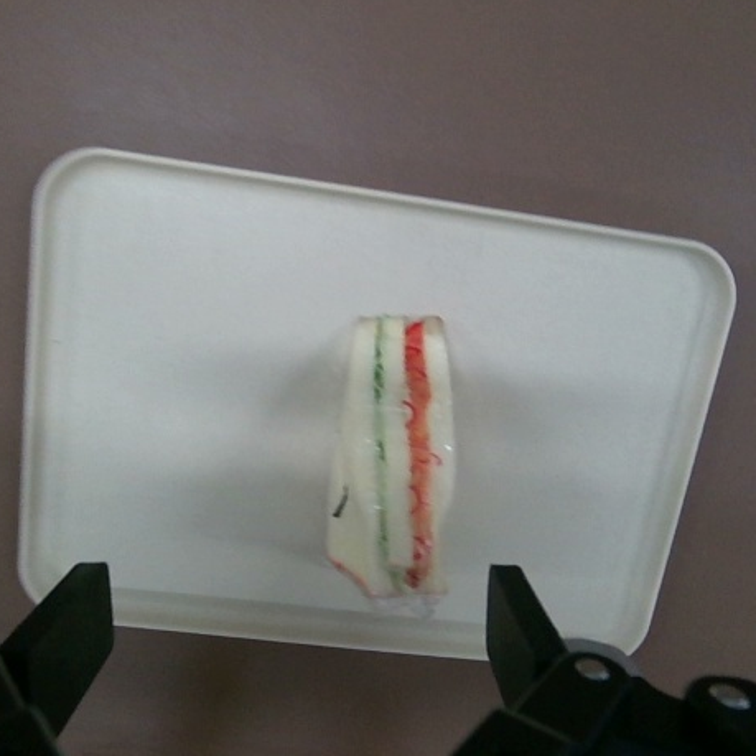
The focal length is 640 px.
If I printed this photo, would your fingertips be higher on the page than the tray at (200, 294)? No
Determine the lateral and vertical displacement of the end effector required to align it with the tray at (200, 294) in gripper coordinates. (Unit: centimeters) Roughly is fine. Left 7 cm, up 6 cm
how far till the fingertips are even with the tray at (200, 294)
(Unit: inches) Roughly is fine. 8 in
